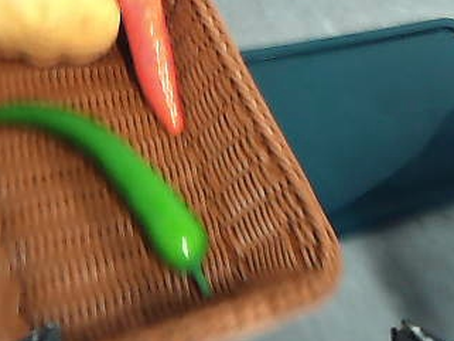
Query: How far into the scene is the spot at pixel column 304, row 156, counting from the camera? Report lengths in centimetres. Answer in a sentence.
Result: Its depth is about 45.7 cm.
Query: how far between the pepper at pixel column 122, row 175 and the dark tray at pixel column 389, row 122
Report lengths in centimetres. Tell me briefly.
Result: roughly 23.1 cm
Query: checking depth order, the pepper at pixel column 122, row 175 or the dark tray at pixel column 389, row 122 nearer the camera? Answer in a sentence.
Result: The closer one is the pepper.
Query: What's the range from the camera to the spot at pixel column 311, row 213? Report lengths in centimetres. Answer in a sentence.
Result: It's about 36.2 cm away.
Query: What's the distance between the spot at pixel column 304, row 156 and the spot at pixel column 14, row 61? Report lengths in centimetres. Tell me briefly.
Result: Looks like 20.4 cm.
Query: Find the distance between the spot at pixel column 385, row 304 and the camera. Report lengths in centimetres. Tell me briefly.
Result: About 41.3 cm from the camera.
